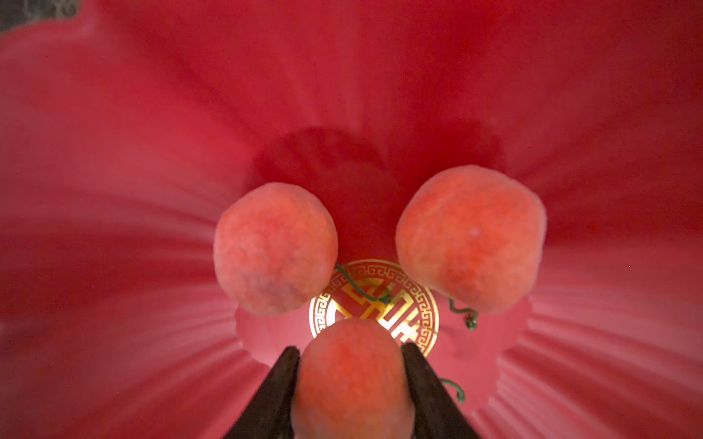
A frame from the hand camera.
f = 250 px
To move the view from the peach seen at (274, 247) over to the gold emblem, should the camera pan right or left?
Right.
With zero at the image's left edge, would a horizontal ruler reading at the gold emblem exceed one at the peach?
Yes.
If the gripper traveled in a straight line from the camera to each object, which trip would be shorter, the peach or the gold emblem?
The peach.
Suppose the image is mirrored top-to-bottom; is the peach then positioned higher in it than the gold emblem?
No.
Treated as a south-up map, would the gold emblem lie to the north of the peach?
Yes.
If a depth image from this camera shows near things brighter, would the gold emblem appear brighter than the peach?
No.
